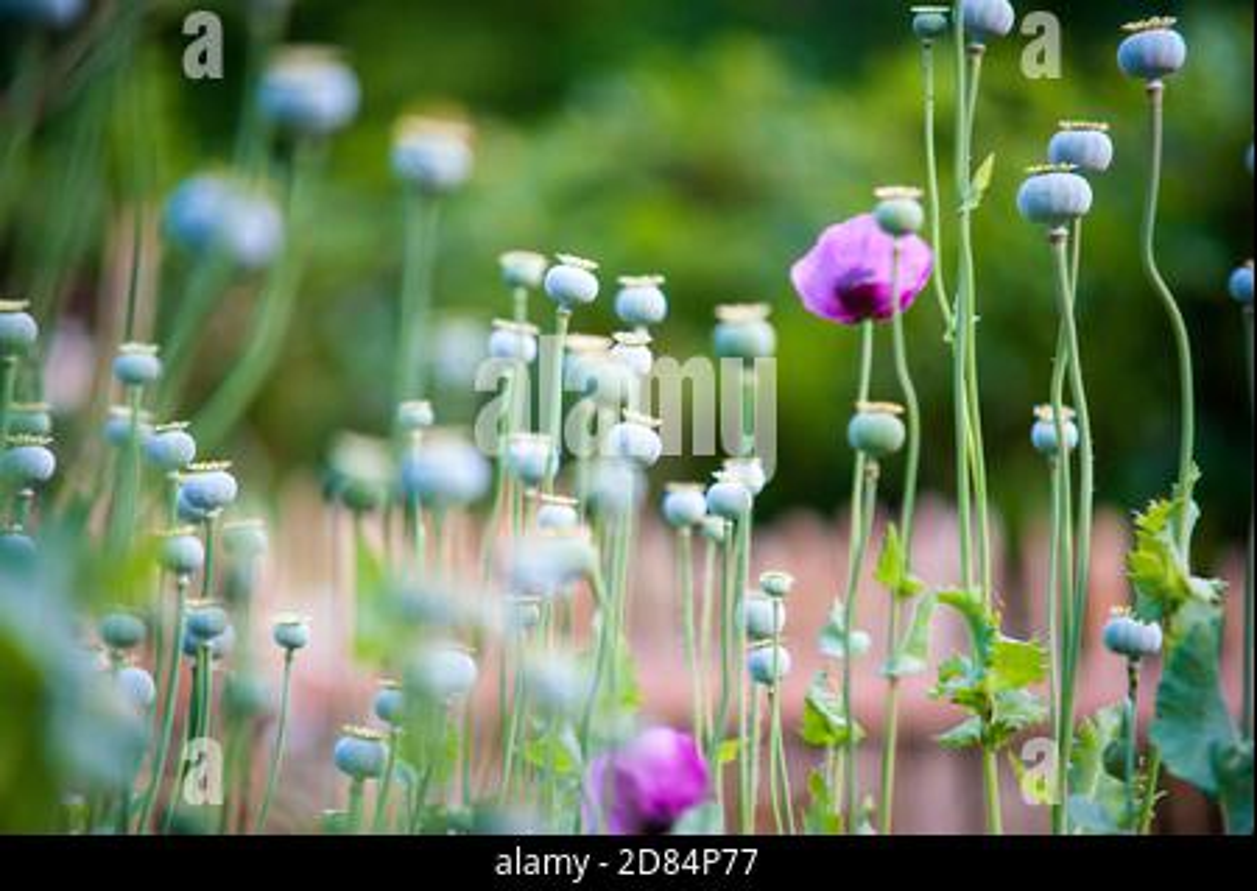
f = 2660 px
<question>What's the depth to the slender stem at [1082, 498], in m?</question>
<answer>The slender stem at [1082, 498] sits about 1.411 meters away.</answer>
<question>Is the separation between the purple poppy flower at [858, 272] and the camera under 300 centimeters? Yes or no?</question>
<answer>Yes.</answer>
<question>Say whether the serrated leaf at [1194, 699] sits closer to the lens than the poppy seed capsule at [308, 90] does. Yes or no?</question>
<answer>No.</answer>
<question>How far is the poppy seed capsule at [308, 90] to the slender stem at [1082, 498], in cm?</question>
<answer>It's about 49.0 centimeters.</answer>
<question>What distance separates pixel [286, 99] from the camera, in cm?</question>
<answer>It's about 116.3 centimeters away.</answer>
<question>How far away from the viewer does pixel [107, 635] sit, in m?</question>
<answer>Depth: 1.347 meters.</answer>
